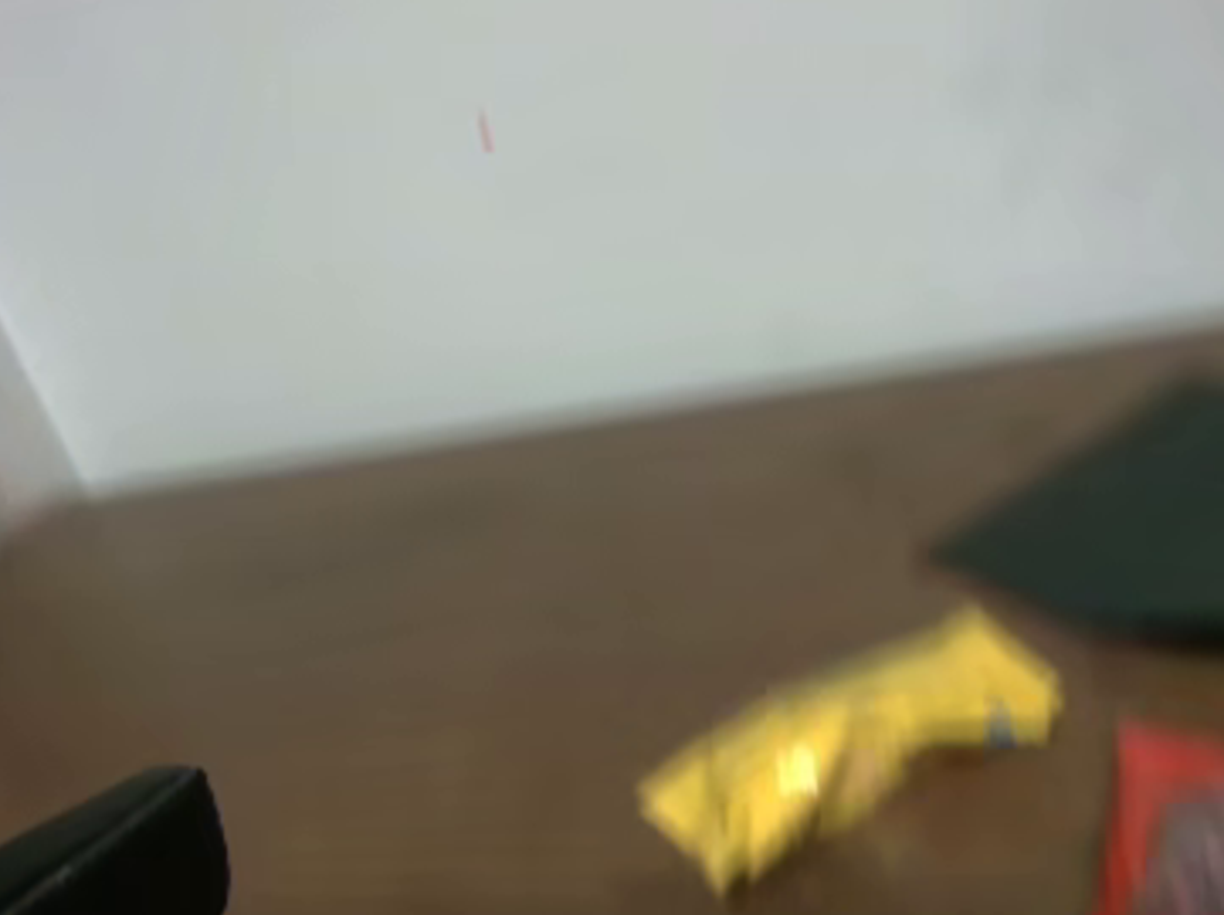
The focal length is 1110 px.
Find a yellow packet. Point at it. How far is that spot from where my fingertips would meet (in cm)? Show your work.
Where the fingertips would meet: pixel (709, 828), depth ≈ 9.5 cm
Yellow packet: pixel (798, 764), depth ≈ 32.0 cm
Ahead = object depth - fingertip depth = 32.0 - 9.5 = 22.5 cm
Right of the fingertips ≈ 2.4 cm
Down from the fingertips ≈ 6.1 cm
Straight-line distance = √(ahead² + right² + down²) = √(22.5² + 2.4² + 6.1²) = 23.4 cm
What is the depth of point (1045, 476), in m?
0.48
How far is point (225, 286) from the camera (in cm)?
65.4
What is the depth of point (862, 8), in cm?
55.0
